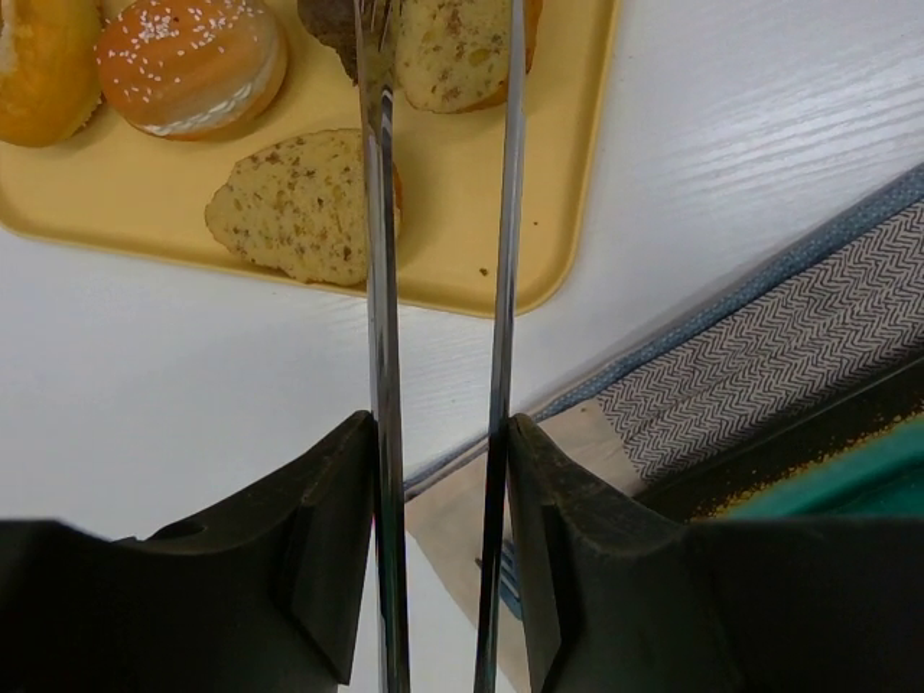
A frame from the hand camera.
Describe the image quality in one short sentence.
The image is fairly clear and evenly lit, with slight softness in the details.

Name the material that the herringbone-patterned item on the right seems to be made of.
Woven fabric

With a tolerance of 4 cm, is the gripper pointed at the sesame bun seen at (188, 65)?
no

how much further forward from fingertips to the bread seen at (448, 58)
[cm] A rough figure will do.
roughly 13 cm

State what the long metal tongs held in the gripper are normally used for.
Gripping and picking up food

